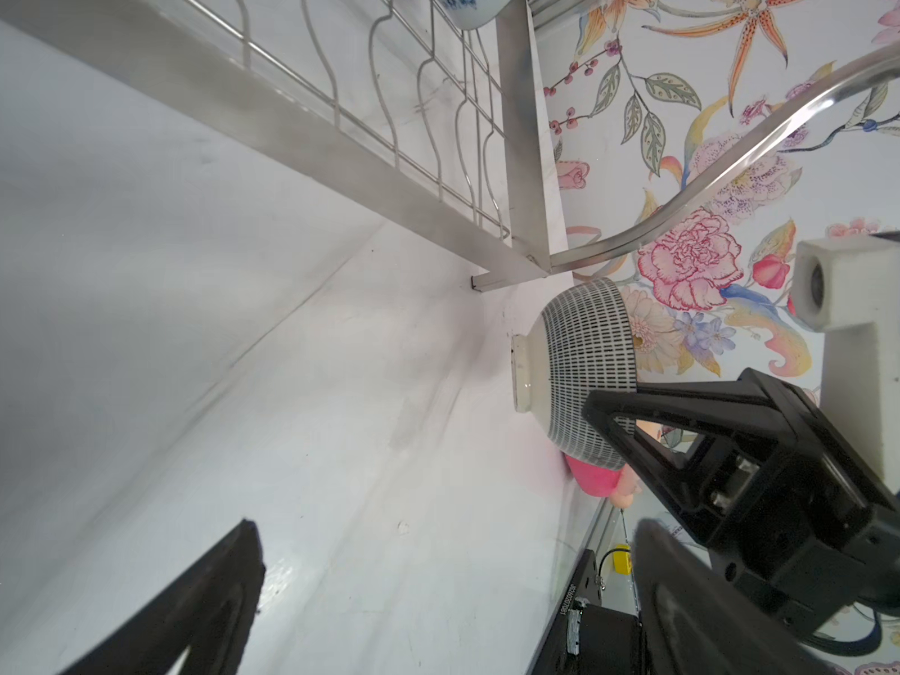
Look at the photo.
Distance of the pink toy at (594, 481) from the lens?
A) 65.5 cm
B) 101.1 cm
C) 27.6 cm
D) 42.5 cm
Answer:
D
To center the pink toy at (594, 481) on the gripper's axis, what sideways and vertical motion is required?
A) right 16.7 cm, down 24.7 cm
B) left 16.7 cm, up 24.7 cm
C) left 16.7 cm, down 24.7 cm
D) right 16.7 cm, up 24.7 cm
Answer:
A
